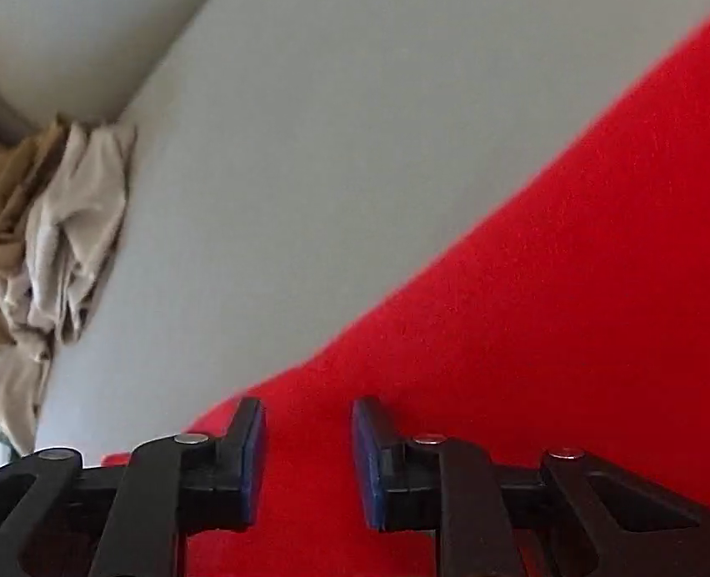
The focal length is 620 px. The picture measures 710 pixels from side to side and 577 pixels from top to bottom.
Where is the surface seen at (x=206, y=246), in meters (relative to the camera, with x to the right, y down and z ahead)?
(-0.074, -0.021, 0.306)

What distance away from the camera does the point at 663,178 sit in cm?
11.8

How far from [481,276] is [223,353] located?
5.65 inches

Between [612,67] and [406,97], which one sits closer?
[612,67]

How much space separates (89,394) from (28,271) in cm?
21.3

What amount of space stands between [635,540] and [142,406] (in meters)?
0.30

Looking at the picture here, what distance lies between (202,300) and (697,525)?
0.838 feet

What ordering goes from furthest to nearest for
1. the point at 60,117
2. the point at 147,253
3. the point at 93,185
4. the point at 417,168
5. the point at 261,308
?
1. the point at 60,117
2. the point at 93,185
3. the point at 147,253
4. the point at 261,308
5. the point at 417,168

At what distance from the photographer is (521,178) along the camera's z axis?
15.6cm

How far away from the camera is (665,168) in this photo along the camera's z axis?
0.389 ft

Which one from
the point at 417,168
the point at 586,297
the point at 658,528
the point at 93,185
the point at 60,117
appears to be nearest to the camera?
the point at 658,528

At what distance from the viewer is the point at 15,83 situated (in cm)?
64.0

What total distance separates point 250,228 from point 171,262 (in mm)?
89

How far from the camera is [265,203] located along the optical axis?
0.869 feet

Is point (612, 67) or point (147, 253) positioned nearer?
point (612, 67)

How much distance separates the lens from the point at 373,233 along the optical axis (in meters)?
0.20

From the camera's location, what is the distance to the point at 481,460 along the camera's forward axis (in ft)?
0.30

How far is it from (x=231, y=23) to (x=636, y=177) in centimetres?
31.1

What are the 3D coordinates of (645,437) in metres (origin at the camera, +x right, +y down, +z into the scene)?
(0.055, 0.028, 0.107)

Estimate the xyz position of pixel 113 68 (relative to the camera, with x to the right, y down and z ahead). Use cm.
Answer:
(-24.0, -22.0, 56.4)

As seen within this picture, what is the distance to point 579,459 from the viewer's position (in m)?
0.09

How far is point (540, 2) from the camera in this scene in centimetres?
16.2

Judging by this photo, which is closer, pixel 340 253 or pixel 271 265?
pixel 340 253
